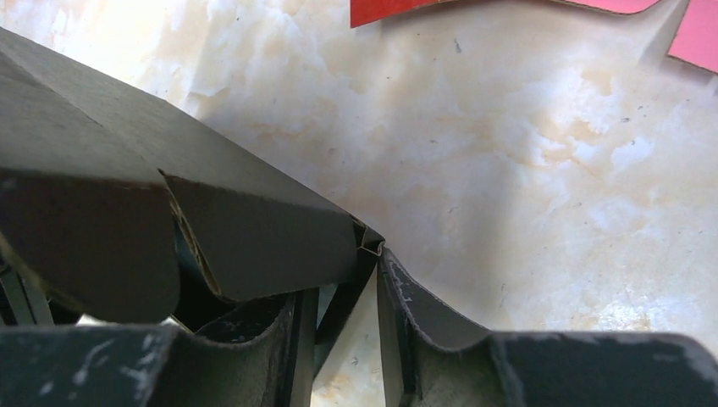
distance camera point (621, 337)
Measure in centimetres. Point (621, 337) has a depth from the camera of 3.3 cm.
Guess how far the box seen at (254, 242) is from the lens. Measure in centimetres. The box seen at (254, 242) appears at a camera distance of 8.3 cm.
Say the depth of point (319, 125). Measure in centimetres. Looking through the camera, point (319, 125) is about 17.0 cm away.
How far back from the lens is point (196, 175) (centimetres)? Relative to the camera, point (196, 175) sits at a depth of 7.3 cm.
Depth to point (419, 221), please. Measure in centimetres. From where the picture was taken, point (419, 221) is about 14.9 cm away.
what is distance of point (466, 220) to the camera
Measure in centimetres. The distance between the lens and point (466, 220) is 14.2 cm.
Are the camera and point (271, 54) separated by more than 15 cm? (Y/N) Y
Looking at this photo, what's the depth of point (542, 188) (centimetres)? The estimated depth of point (542, 188) from the camera is 13.3 cm.
